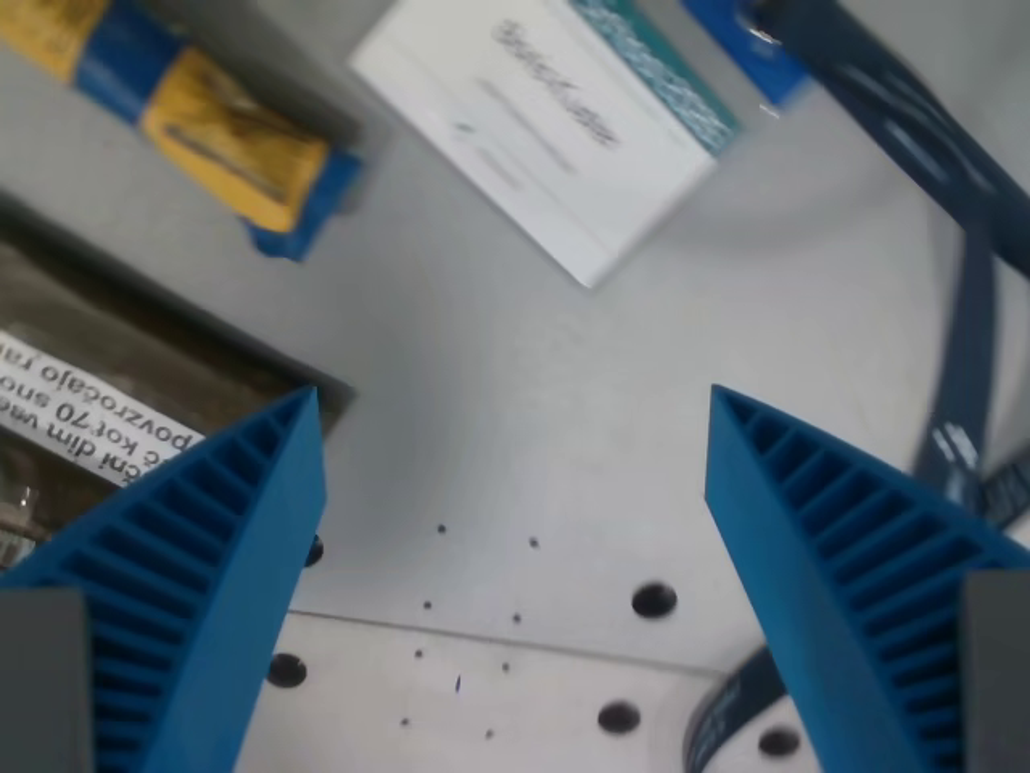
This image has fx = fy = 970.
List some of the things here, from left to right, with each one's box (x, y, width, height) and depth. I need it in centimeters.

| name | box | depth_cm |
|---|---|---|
| yellow and blue wrapper | [0, 0, 360, 261] | 28.5 |
| white cardboard box | [352, 0, 383, 287] | 30.6 |
| blue plastic badge | [682, 0, 126, 106] | 30.1 |
| dark blue lanyard | [684, 0, 346, 773] | 30.2 |

